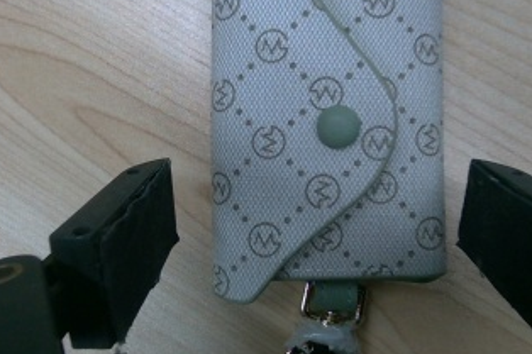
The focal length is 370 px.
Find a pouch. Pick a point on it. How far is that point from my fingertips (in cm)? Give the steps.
Where the fingertips would meet: at (314, 175), depth: about 11.2 cm
Pouch: at (327, 121), depth: about 9.0 cm
Forward = object depth - fingertip depth = 9.0 - 11.2 = -2.2 cm
Right of the fingertips: about 0.1 cm
Down from the fingertips: about -1.4 cm
Distance = sqrt(forward^2 + right^2 + down^2) = sqrt((-2.2)^2 + 0.1^2 + (-1.4)^2) = 2.6 cm
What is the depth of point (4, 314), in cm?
5.0
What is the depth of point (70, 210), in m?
0.117
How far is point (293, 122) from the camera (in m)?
0.091
